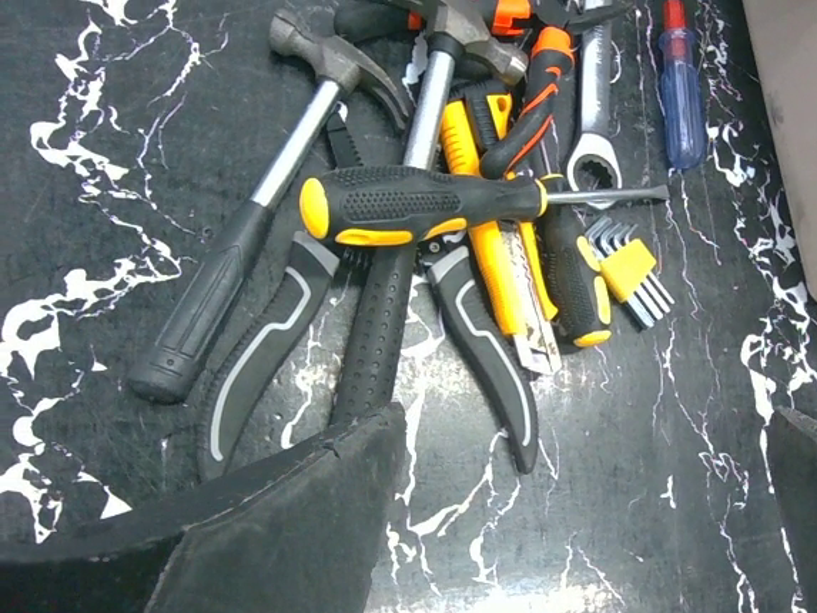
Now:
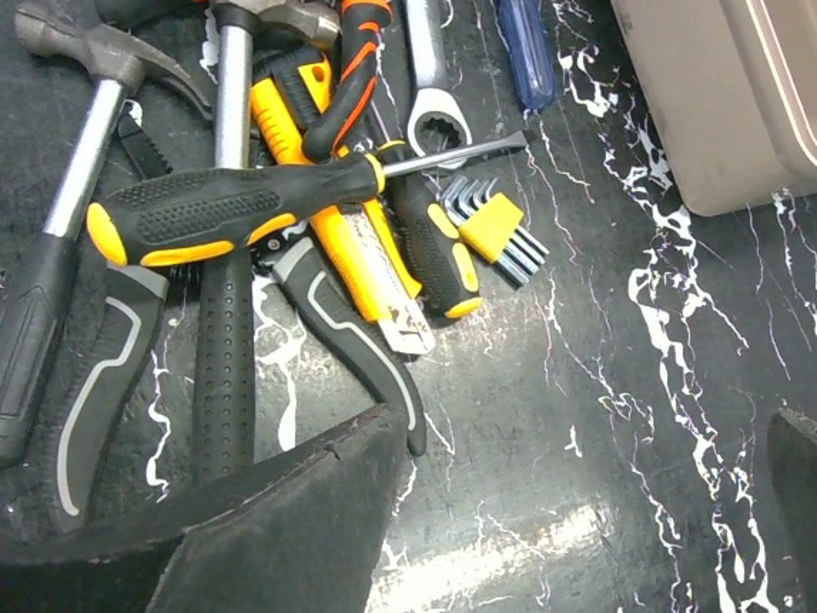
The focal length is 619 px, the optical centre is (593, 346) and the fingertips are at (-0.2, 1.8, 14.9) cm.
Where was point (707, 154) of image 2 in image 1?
out of view
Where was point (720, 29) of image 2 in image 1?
out of view
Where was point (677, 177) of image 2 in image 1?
[803, 255]
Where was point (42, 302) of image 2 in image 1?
[236, 260]
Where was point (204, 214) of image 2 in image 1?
[399, 204]
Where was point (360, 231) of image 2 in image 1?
[512, 249]
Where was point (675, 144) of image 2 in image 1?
[804, 223]
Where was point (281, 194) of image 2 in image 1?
[462, 199]
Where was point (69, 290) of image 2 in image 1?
[256, 255]
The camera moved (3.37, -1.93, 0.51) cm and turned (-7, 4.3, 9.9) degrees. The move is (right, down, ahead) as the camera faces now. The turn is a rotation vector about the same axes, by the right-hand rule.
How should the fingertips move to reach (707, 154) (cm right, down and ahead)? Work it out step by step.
In image 1: out of view, so can't triangulate
Depth ≈ 33.3 cm
Right of the camera = (x - centre x) × depth / focal length = (707 - 593) × 33.3 / 619 = 6.1 cm
Down from the camera = (y - centre y) × depth / focal length = (154 - 346) × 33.3 / 619 = -10.3 cm
Offset = (right, down, depth) - fingertips = (6.1, -10.3, 33.3) - (-0.2, 1.8, 14.9) = (6.3, -12.1, 18.4) cm
Between the fingers? no
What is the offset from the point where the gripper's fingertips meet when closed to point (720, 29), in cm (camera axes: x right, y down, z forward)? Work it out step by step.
In image 1: out of view, so can't triangulate
Depth ≈ 29.4 cm
Right of the camera ≈ 6.1 cm
Down from the camera ≈ -15.3 cm
Offset = (right, down, depth) - fingertips = (6.1, -15.3, 29.4) - (-0.2, 1.8, 14.9) = (6.3, -17.1, 14.5) cm
Between the fingers? no
